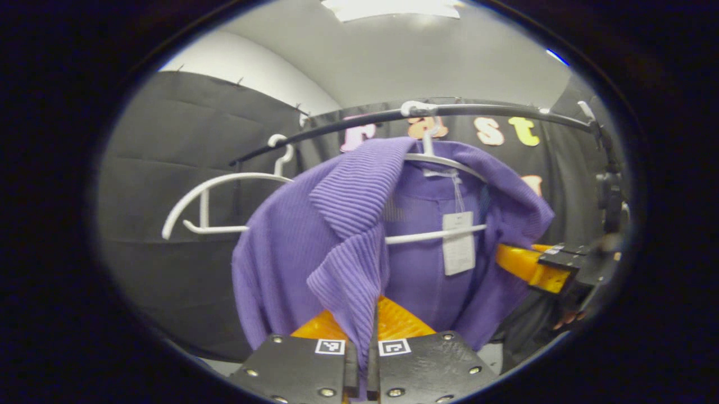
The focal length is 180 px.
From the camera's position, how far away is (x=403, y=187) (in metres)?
0.194

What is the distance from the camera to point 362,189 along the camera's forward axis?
11.9 cm

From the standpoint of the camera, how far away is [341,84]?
214.2cm

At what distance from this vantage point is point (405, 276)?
182 mm

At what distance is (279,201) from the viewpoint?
0.149 meters

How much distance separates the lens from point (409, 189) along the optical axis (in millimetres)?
196

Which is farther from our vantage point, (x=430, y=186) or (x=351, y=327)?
(x=430, y=186)

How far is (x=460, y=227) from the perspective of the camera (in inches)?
7.69

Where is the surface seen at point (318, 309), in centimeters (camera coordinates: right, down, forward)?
(-3.8, 11.1, 13.6)

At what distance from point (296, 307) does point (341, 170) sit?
0.490 feet

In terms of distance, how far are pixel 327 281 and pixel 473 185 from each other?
214mm

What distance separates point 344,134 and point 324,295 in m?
1.227

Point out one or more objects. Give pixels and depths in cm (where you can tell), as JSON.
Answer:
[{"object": "dark rail", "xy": [494, 110], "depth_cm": 17.3}, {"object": "white hanger", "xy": [444, 163]}, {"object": "purple cardigan", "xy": [292, 247], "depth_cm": 14.4}]

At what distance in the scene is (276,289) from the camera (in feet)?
0.447

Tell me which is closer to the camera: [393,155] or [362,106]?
[393,155]

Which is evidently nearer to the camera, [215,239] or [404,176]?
[404,176]

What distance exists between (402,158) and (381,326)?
141 millimetres

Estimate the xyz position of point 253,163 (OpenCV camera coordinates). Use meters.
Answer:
(-0.643, -0.278, 0.935)
